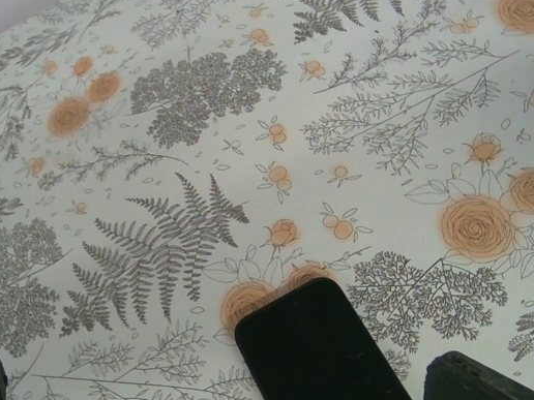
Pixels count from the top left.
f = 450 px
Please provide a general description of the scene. A pale surface decorated with grey ferns, leafy sprigs and orange flowers fills most of the view. A flat black object with rounded corners, resembling a phone, rests on it near the bottom. Dark parts, probably belonging to the gripper, are visible at the lower edges.
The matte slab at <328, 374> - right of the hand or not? yes
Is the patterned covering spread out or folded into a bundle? The patterned covering is spread out.
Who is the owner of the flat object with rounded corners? The photo does not show who owns that object, so I cannot tell.
